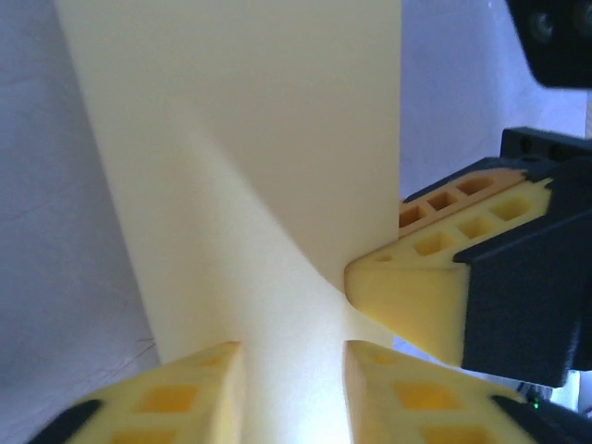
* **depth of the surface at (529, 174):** 11.1 cm
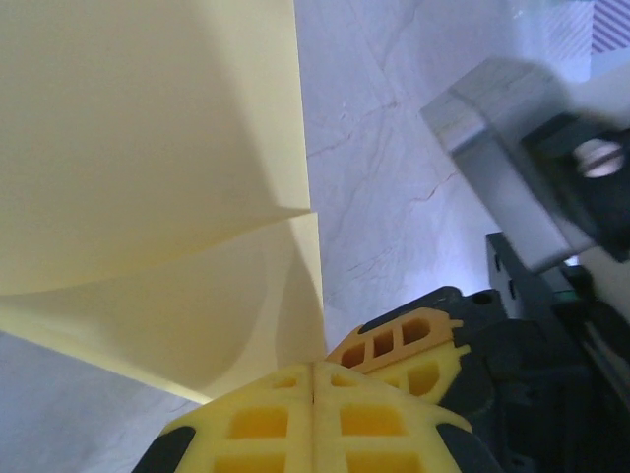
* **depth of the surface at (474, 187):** 7.6 cm
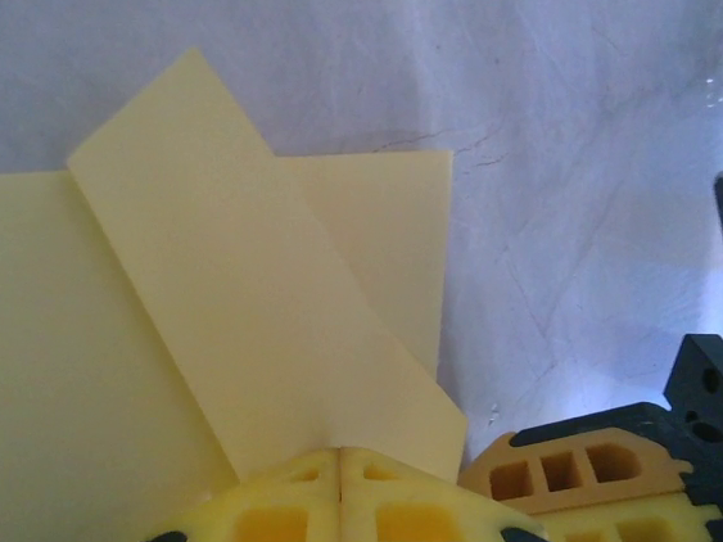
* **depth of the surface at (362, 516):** 6.6 cm
